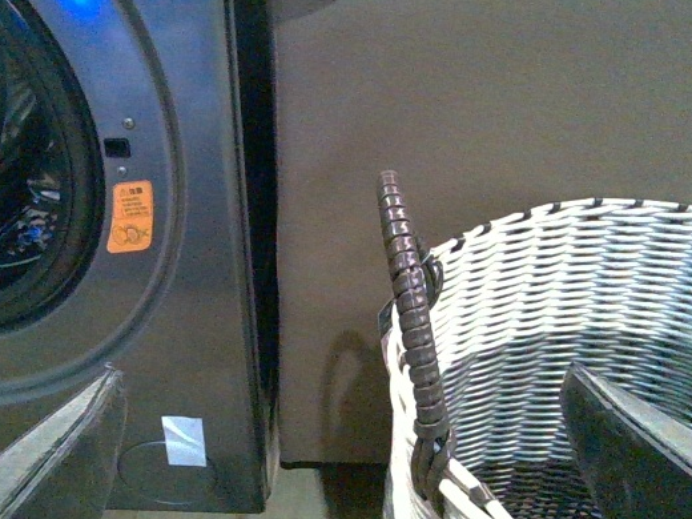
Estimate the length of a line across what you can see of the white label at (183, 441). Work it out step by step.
Physical span ≈ 4.1 cm
Opposite edges: (165, 443), (204, 439)
Apparent span = √((204 - 165)² + (443 - 439)²) = 39 px
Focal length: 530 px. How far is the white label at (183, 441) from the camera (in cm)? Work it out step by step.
Distance = focal length × physical span / apparent span = 530 × 4.1 / 39 = 55.7 cm
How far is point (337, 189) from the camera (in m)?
0.413
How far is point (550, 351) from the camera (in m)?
0.454
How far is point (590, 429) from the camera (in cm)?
9.1
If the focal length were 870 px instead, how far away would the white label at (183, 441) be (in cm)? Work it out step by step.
Distance = focal length × physical span / apparent span = 870 × 4.1 / 39 = 91.5 cm
